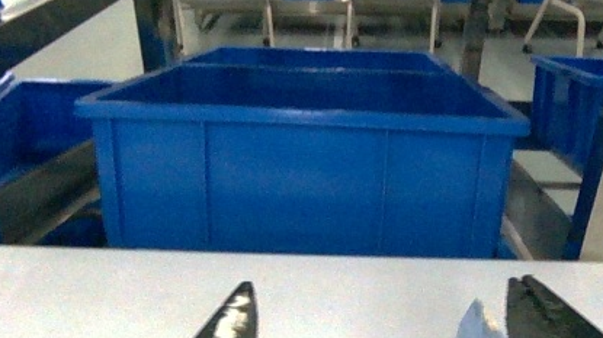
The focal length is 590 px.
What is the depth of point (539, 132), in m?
1.226
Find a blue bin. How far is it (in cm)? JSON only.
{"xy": [224, 157], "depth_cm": 61.7}
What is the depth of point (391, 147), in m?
0.605
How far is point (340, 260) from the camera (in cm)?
56.5
